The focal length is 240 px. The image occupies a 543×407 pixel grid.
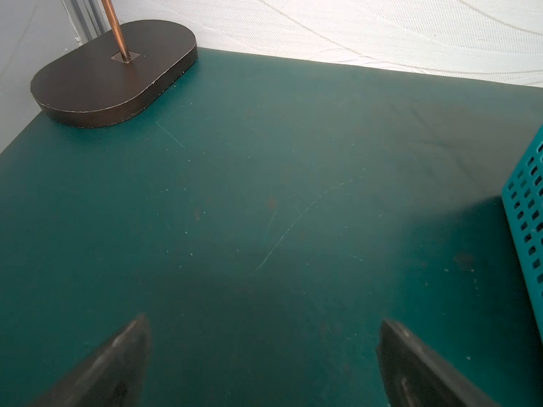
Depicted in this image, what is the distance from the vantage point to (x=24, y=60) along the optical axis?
0.283m

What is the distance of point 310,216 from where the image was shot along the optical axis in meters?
0.206

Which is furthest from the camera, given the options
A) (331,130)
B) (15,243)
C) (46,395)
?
(331,130)

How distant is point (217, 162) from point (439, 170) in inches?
8.92

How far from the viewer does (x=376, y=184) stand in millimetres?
234

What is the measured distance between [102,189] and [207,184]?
0.088 m

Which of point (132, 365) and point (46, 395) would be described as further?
point (132, 365)

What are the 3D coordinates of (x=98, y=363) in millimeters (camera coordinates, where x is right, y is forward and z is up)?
(-49, 68, -43)

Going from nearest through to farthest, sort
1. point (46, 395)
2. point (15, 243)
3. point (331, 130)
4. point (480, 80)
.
point (46, 395)
point (15, 243)
point (331, 130)
point (480, 80)

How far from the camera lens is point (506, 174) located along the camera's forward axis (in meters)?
0.257

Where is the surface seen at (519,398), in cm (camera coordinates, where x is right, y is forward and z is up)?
(14.5, 14.5, -10.6)

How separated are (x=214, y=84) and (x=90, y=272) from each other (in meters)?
0.247

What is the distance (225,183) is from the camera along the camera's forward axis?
21.9 centimetres

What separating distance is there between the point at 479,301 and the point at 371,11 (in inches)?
13.51

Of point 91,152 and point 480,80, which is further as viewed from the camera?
point 480,80

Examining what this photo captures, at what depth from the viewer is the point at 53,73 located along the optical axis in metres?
0.269

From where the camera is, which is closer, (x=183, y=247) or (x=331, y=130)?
(x=183, y=247)

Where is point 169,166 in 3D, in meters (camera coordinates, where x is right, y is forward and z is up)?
(-0.096, 0.225, 0.032)

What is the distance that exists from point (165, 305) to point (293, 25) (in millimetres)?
369

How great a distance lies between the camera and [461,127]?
11.79 inches

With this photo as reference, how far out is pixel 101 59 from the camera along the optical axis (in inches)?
11.54

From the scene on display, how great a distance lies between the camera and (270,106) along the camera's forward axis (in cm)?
29.4

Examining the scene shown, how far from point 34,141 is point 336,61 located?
0.389m
